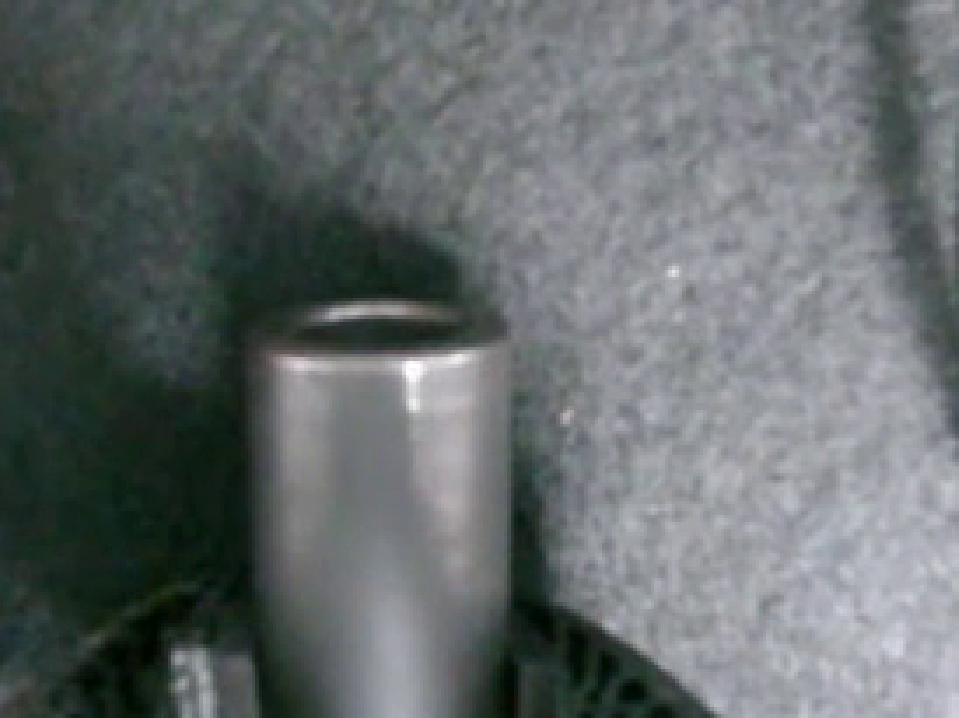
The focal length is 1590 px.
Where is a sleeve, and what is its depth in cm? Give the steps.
Pixel: (379, 541)
Edges: (253, 570), (509, 570)
Span in the image = 509 − 253 = 256 px
Physical span ≈ 1.8 cm
Depth = focal length × physical span / span in the image = 1590 × 1.8 / 256 = 11.2 cm
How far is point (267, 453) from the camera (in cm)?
10.9
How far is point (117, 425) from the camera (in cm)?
12.4
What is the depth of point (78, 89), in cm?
11.9
